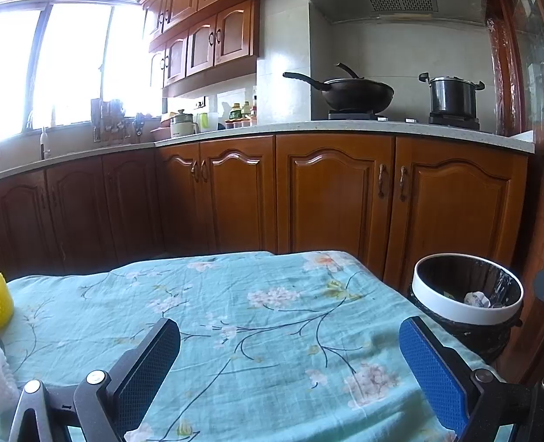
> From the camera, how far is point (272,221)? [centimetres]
114.6 cm
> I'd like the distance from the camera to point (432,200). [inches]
29.8 in
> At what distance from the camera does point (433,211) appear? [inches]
30.0 in
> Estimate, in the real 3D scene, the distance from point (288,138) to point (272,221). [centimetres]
35.1 cm
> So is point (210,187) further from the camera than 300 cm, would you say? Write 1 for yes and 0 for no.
0
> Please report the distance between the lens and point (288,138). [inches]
39.6 in
